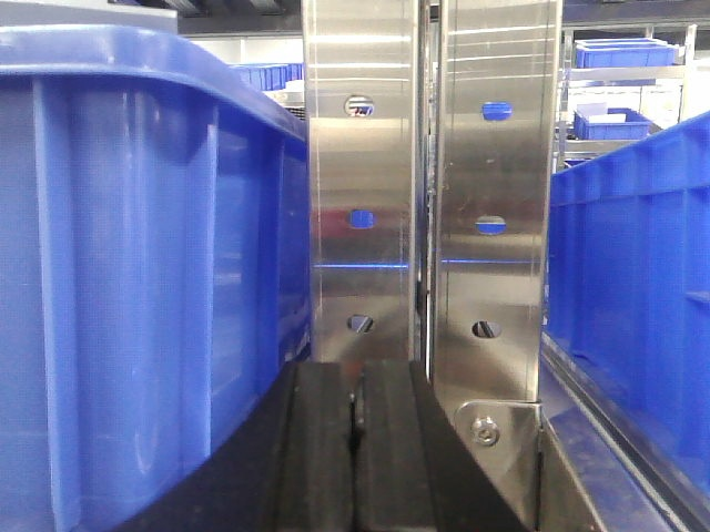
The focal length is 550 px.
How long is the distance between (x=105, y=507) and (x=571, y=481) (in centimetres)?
21.3

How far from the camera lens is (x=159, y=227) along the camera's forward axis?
0.608ft

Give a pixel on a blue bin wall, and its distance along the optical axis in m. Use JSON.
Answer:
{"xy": [121, 277], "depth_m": 0.182}

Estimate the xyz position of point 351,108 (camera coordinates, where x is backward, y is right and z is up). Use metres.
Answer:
(-0.202, 0.004, 0.050)

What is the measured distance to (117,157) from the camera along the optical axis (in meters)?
0.172

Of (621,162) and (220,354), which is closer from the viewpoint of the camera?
(220,354)

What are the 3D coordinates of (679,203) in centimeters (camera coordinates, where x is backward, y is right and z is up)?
(-24.7, 15.2, 1.8)

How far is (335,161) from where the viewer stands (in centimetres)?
19.3

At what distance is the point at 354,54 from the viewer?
20.2 cm

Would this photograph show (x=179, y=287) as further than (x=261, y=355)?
No

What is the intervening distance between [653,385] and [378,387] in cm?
23.4

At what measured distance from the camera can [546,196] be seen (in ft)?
0.719

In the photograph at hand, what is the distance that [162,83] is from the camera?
6.63 inches

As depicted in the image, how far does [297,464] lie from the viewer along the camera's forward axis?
80 millimetres

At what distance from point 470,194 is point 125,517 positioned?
0.182 m

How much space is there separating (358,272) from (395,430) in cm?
16.7

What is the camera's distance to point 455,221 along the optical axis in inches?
8.74

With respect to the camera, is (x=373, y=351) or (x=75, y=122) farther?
(x=373, y=351)
